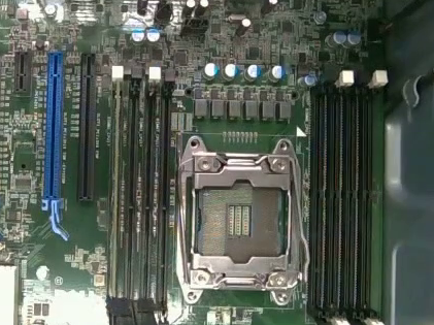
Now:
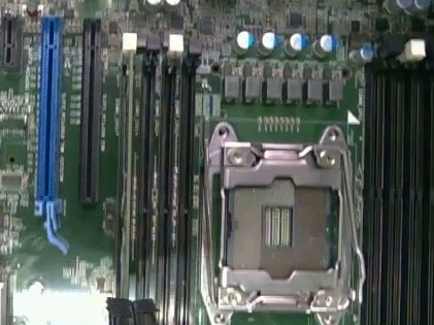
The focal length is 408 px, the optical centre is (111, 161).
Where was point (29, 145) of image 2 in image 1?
[37, 154]
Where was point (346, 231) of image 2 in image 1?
[295, 224]
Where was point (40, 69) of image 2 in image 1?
[46, 93]
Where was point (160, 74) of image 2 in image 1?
[143, 97]
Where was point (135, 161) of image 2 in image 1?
[123, 167]
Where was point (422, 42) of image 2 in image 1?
[351, 72]
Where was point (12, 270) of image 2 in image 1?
[23, 256]
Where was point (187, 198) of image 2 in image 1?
[164, 197]
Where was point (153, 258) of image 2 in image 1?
[137, 246]
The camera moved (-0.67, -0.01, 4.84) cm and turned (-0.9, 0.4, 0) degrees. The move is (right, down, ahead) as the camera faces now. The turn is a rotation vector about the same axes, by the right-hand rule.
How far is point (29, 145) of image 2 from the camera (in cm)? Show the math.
In image 1: (37, 154)
Lens distortion: small
With the camera's turn undone = (37, 154) rotated by (0.9, -0.4, 0) degrees = (34, 148)
Shift in x = 34 - 29 = 5 px, too small to triangulate
Depth by eye ~ 20.7 cm
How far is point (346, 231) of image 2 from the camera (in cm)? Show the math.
In image 1: (295, 224)
Lens distortion: small
With the camera's turn undone = (295, 224) rotated by (0.9, -0.4, 0) degrees = (291, 217)
Shift in x = 291 - 346 = -55 px
Pixels from centre = 291 - 111 = 180 px
Depth = (focal length * move right - pixels from centre * move ahead) / shift = (408 * (-0.67) - 180 * 4.84) / (-55) = (-273.36 - 871.2) / (-55) = -1144.56 / (-55) = 20.8 cm
